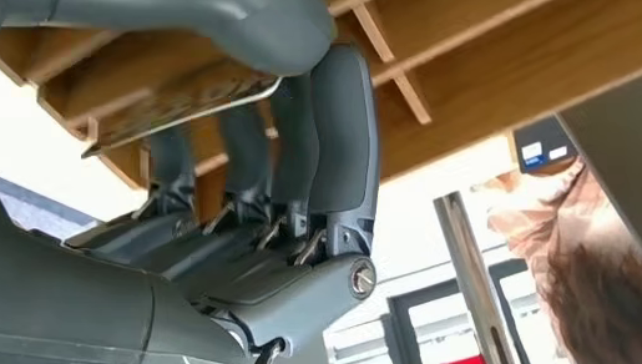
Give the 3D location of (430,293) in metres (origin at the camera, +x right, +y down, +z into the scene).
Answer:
(0.624, 0.634, 3.082)

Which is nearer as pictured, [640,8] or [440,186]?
[640,8]

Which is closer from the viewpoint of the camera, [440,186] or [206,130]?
[206,130]

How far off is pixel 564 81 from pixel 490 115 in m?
0.024

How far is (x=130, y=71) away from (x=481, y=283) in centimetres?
94.4

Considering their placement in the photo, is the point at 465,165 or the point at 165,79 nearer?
the point at 165,79

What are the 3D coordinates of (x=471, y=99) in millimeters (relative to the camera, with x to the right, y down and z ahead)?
(49, -27, 174)

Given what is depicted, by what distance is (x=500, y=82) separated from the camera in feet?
0.560

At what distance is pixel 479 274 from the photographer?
102.0 cm

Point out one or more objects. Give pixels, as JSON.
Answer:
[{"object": "thin flat card", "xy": [186, 102]}]

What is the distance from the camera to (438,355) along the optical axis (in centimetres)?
302.2

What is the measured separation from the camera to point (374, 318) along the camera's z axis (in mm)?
3097

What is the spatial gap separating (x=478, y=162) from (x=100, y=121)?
0.389 meters

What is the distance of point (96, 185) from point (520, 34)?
32.5 centimetres

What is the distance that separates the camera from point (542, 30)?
0.560 ft

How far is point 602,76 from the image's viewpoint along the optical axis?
157mm

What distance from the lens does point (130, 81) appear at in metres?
0.168

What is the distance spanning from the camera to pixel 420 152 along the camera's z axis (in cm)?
17.6
